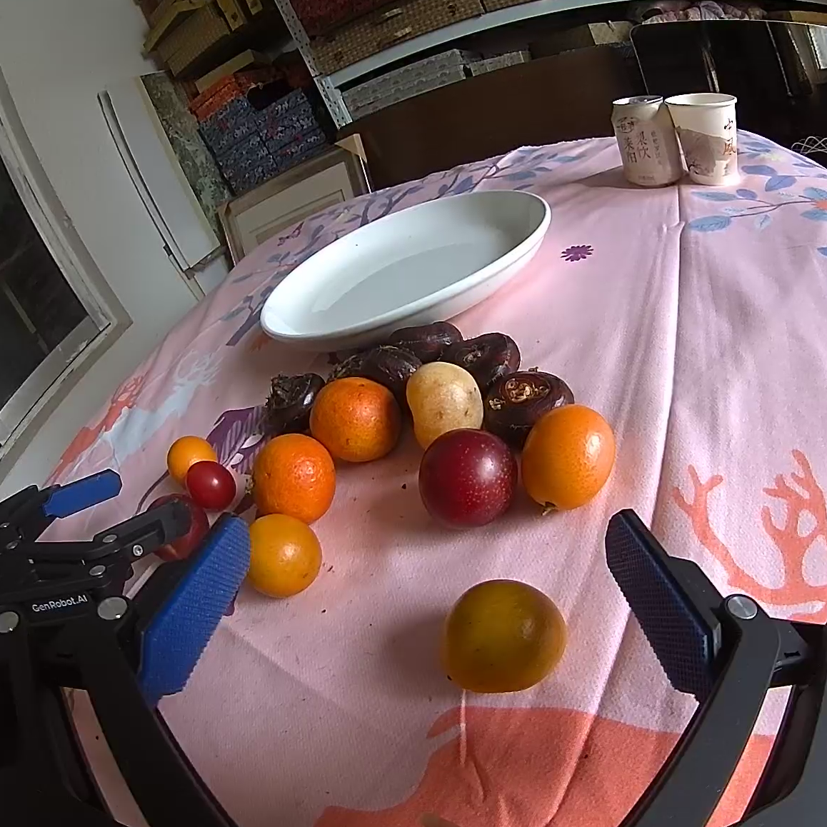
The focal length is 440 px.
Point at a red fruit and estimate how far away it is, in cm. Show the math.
Position in the image: (468, 473)
Edges: (468, 428), (468, 527)
Span in pixels = 527 - 428 = 99 px
True span ~ 3.7 cm
Depth = focal length * true span / span in pixels = 440 * 3.7 / 99 = 16.4 cm
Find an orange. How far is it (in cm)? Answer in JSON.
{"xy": [293, 470], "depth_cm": 18.8}
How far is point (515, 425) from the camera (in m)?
0.186
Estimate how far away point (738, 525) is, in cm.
12.3
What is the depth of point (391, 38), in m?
0.958
